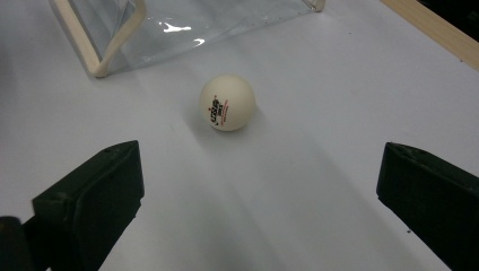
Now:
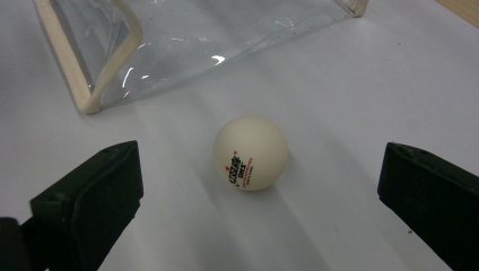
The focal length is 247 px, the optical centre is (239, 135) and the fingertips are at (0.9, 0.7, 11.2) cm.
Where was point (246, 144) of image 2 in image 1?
[223, 90]
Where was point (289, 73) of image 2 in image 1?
[261, 53]
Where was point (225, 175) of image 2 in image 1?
[208, 115]
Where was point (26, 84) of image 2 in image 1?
[43, 54]
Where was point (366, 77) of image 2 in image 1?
[322, 58]
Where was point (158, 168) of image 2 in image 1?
[156, 117]
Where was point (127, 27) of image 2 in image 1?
[132, 6]
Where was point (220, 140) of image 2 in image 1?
[204, 92]
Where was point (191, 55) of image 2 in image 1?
[182, 35]
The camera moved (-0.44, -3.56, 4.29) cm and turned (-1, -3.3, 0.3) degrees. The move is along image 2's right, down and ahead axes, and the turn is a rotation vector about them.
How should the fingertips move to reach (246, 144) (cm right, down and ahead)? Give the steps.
Match in image 1: (223, 90)
Lens distortion: small
Corrected for the turn = (223, 90) rotated by (1, 3.3, -0.3) degrees = (237, 86)
Parallax in y = 86 - 144 = -58 px
Pixels from centre = 86 - 135 = -49 px
Depth = (focal length × move down - pixels from centre × move ahead) / parallax = (247 × (-3.56) - (-49) × 4.29) / (-58) = (-879.32 - (-210.21)) / (-58) = -669.11 / (-58) = 11.5 cm
Right of the camera = (x - centre x) × depth / focal length = (246 - 239) × 11.5 / 247 = 0.3 cm
Down from the camera = (y - centre y) × depth / focal length = (144 - 135) × 11.5 / 247 = 0.4 cm
From the fingertips = (right, down, depth) - fingertips = (0.3, 0.4, 11.5) - (0.9, 0.7, 11.2) = (-0.6, -0.3, 0.3) cm
Would the fingertips close on that exact spot? yes
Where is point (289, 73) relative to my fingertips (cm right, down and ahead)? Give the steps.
Match in image 1: (261, 53)
Lens distortion: small
Corrected for the turn = (261, 53) rotated by (1, 3.3, -0.3) degrees = (275, 47)
Parallax in y = 47 - 73 = -26 px
Pixels from centre = 47 - 135 = -88 px
Depth = (focal length × move down - pixels from centre × move ahead) / parallax = (247 × (-3.56) - (-88) × 4.29) / (-26) = (-879.32 - (-377.52)) / (-26) = -501.8 / (-26) = 19.3 cm
Right of the camera = (x - centre x) × depth / focal length = (289 - 239) × 19.3 / 247 = 3.9 cm
Down from the camera = (y - centre y) × depth / focal length = (73 - 135) × 19.3 / 247 = -4.8 cm
From the fingertips = (right, down, depth) - fingertips = (3.9, -4.8, 19.3) - (0.9, 0.7, 11.2) = (3.0, -5.5, 8.1) cm
Would the fingertips close on that exact spot? no
